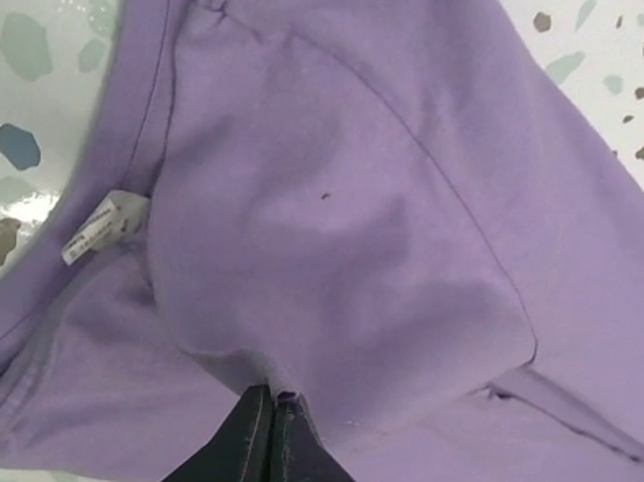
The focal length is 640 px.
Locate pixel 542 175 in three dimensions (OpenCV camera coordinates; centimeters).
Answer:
(9.5, -2.8, 27.8)

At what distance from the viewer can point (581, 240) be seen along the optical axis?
0.31m

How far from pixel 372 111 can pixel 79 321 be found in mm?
133

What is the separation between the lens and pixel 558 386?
35.7cm

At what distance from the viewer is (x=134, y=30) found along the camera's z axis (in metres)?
0.21

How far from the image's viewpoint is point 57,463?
245 mm

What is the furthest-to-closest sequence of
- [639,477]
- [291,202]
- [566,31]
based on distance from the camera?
[639,477] > [566,31] > [291,202]

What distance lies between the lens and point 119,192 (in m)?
0.22

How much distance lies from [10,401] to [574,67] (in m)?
0.28

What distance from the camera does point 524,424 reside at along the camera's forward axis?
0.37 m

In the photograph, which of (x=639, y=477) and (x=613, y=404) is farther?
(x=639, y=477)

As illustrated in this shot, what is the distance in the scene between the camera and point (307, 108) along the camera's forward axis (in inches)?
9.39

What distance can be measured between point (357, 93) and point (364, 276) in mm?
70

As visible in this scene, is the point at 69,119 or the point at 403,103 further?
the point at 403,103

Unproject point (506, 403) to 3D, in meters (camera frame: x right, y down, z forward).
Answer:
(0.104, 0.091, 0.353)

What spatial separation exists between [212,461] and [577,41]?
0.887 ft

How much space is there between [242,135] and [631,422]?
1.015 feet

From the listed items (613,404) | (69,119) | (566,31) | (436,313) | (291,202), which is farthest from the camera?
(613,404)

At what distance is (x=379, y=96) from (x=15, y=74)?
0.13 metres

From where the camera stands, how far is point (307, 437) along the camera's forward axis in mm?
107

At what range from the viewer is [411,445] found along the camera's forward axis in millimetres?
339

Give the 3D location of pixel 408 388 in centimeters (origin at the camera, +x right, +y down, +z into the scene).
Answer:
(3.6, 6.1, 26.0)

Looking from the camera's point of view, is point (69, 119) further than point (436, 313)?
No
